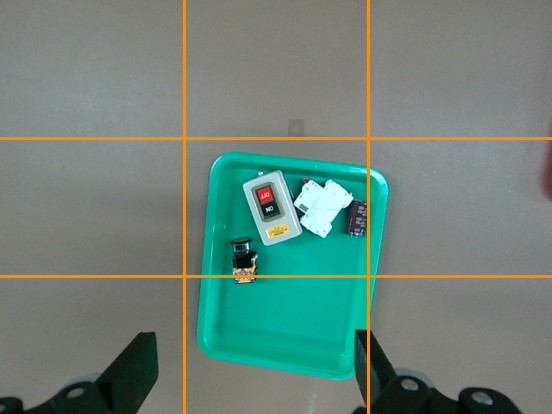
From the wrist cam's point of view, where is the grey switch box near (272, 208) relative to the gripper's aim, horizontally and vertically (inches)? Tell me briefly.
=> That's 0.0 inches to the right and 1.5 inches up.
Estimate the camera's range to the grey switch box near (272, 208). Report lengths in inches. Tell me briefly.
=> 18.5 inches.
